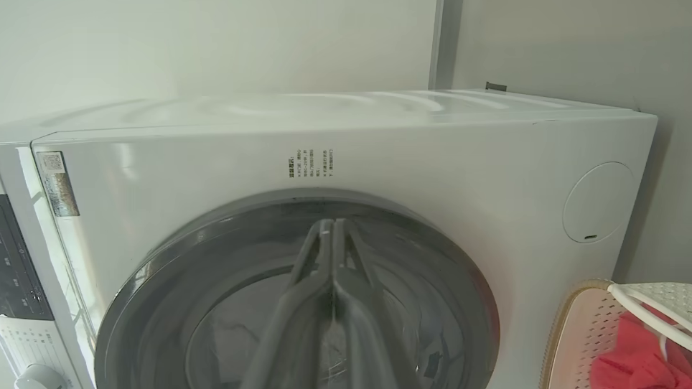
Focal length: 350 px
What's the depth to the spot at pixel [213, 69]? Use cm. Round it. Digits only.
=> 87
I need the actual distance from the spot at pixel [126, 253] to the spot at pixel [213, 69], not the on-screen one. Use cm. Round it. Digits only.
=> 61
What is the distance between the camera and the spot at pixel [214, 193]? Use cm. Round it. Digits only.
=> 38
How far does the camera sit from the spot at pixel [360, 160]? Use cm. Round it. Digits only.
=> 40
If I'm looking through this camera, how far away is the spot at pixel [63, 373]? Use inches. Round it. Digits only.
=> 18
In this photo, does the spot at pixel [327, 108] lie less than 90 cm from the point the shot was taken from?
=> Yes
